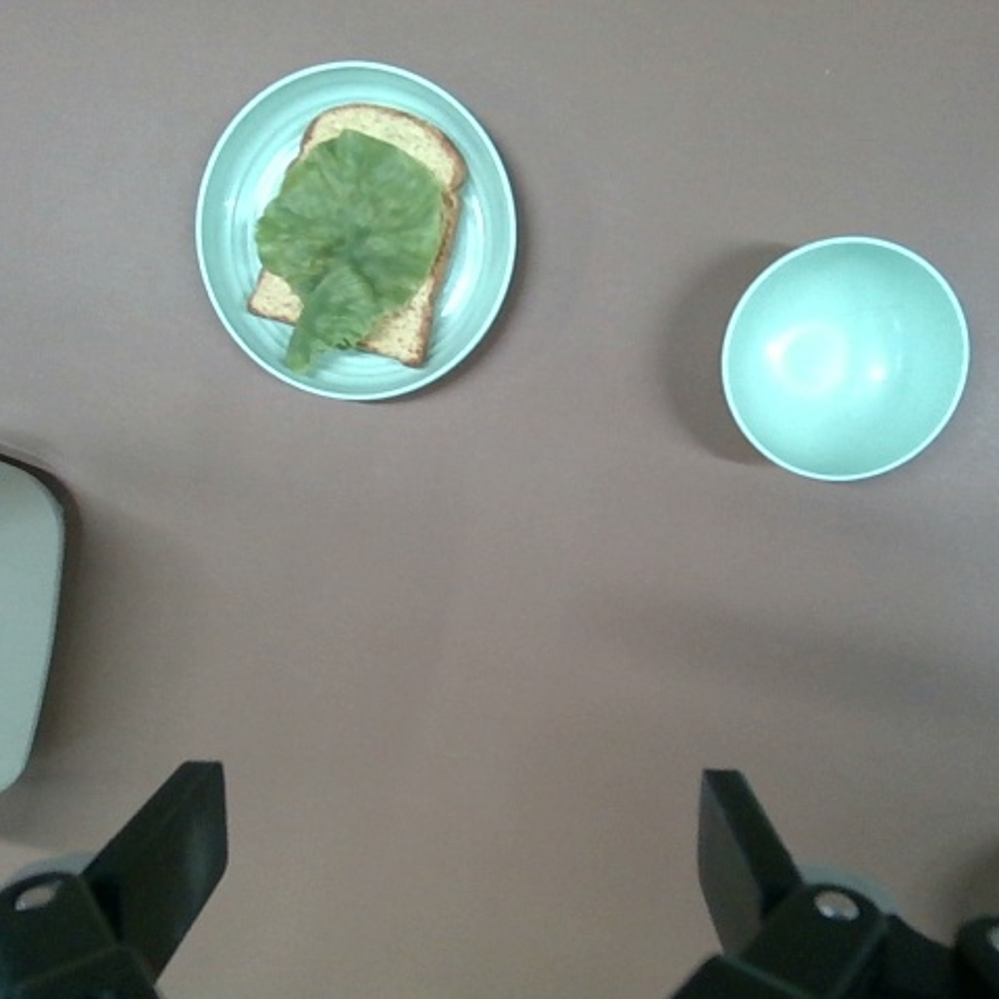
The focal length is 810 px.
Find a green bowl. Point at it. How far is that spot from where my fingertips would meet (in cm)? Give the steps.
Where the fingertips would meet: at (463, 813), depth ≈ 16.4 cm
Green bowl: at (848, 342), depth ≈ 48.9 cm
Forward = object depth - fingertip depth = 48.9 - 16.4 = 32.5 cm
Right of the fingertips ≈ 21.4 cm
Down from the fingertips ≈ -16.3 cm
Distance = sqrt(forward^2 + right^2 + down^2) = sqrt(32.5^2 + 21.4^2 + (-16.3)^2) = 42.2 cm
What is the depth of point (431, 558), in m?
0.545
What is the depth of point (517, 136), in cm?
49.6
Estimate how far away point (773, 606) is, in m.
0.530
